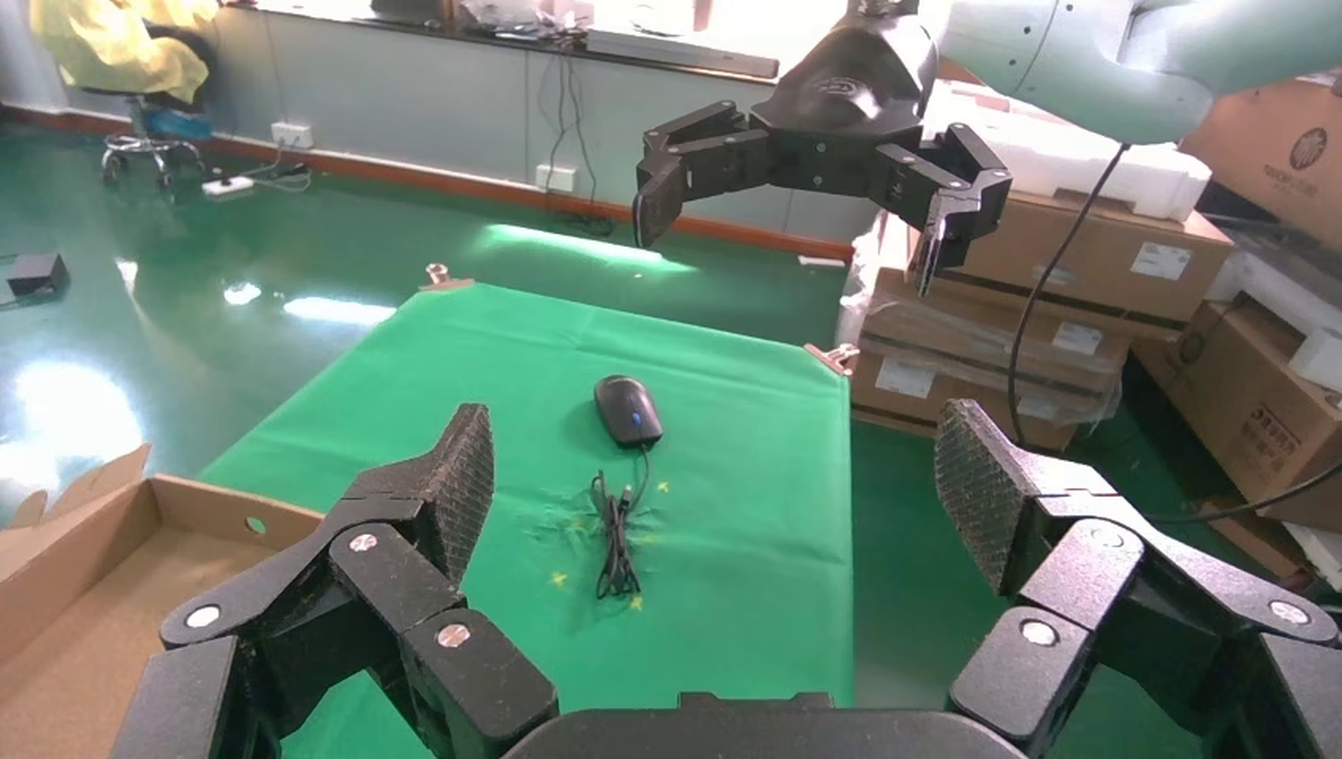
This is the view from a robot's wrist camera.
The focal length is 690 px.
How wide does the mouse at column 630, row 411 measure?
2.2 inches.
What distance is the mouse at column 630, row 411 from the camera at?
28.1 inches.
